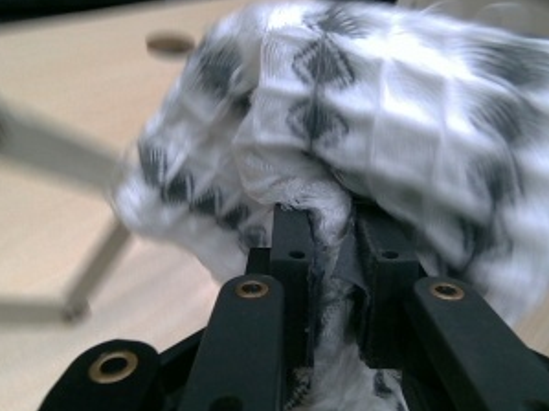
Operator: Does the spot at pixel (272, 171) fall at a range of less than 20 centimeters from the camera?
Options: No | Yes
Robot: Yes
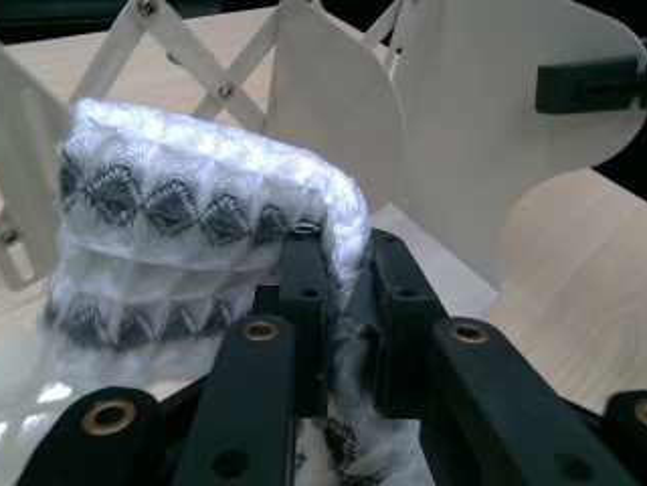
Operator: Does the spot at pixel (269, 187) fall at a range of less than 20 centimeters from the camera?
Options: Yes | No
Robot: Yes
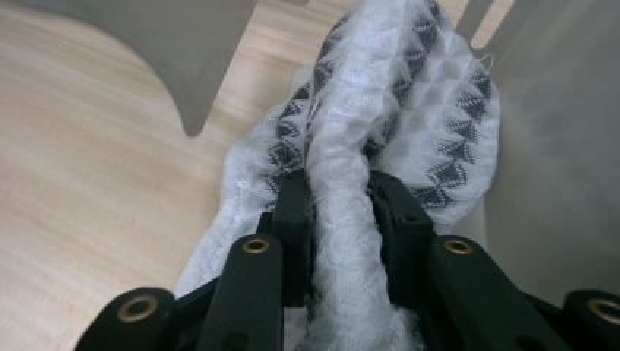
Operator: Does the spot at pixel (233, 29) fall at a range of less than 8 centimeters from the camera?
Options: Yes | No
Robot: No
